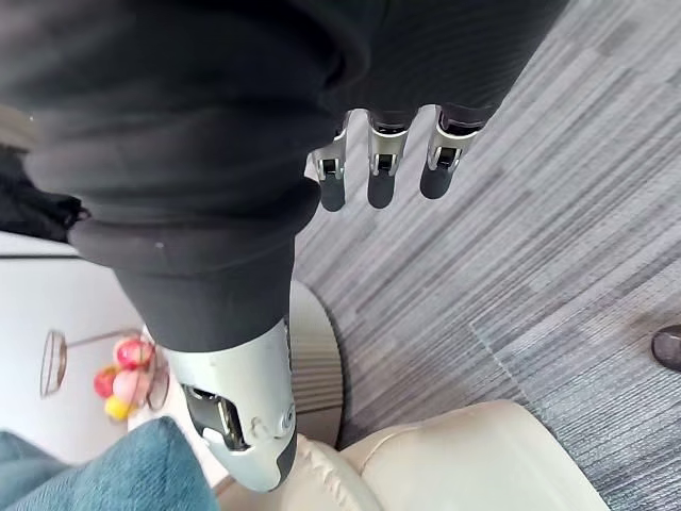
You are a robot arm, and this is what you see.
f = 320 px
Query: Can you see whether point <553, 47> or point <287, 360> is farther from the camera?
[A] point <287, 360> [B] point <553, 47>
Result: [B] point <553, 47>
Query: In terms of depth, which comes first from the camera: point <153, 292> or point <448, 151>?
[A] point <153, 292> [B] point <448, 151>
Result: [A] point <153, 292>
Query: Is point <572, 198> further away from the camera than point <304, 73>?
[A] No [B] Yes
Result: [B] Yes
